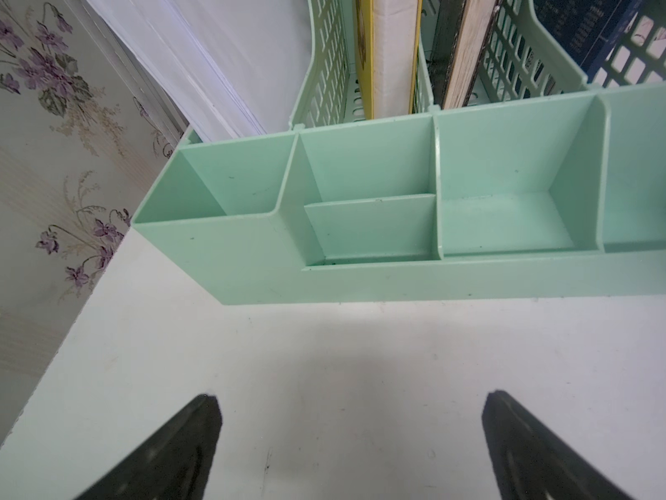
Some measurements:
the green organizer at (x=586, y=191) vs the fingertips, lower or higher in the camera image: higher
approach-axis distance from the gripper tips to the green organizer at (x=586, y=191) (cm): 8.2
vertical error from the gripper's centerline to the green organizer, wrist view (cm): up: 4.6
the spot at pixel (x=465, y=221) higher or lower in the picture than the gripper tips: higher
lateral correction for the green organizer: right
